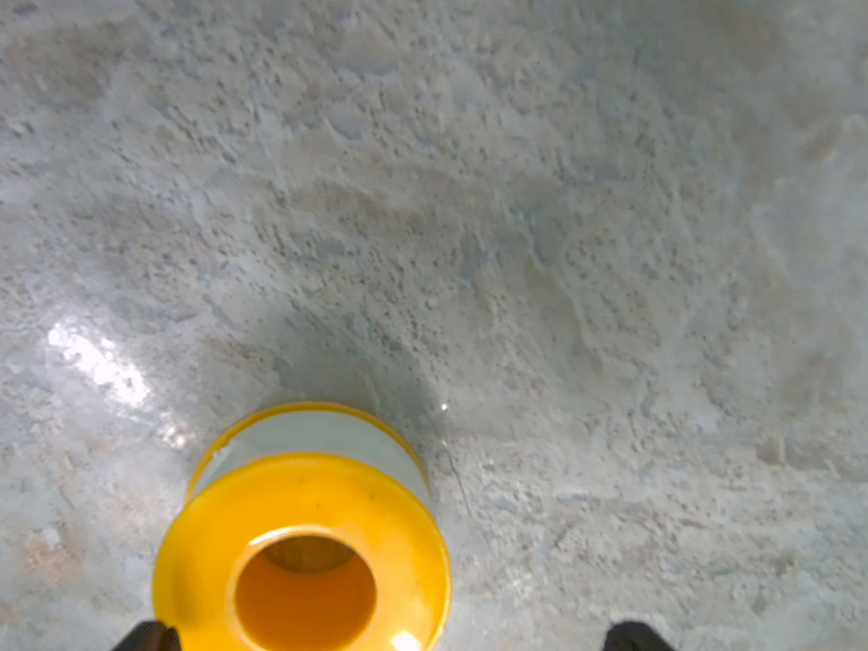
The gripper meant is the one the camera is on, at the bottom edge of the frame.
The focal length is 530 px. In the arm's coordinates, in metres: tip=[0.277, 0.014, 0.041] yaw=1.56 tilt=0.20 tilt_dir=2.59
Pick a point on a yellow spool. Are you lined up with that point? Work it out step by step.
Yellow spool: at (324, 498)
Going straight down, the gripper lands at: (388, 604)
Error right in the picture ≈ -0.011 m
Error up in the picture ≈ 0.022 m
Picture right, in the arm's axes = (cos(yaw), sin(yaw)) = (cos(1.56), sin(1.56)) = (0.011, 1.000)
Picture up, in the arm's axes = (-sin(yaw), cos(yaw)) = (-1.000, 0.011)
Move = error right × picture right + error up × picture up = -0.011 × (0.011, 1.000) + 0.022 × (-1.000, 0.011) = (-0.022, -0.011) m
Target = tip + move = (0.277, 0.014) + (-0.022, -0.011) = (0.255, 0.003) m
Length of the move = √((-0.022)² + (-0.011)²) = 0.025 m
Lined up (within 0.02 m)? 0.025 ≥ 0.02, so no
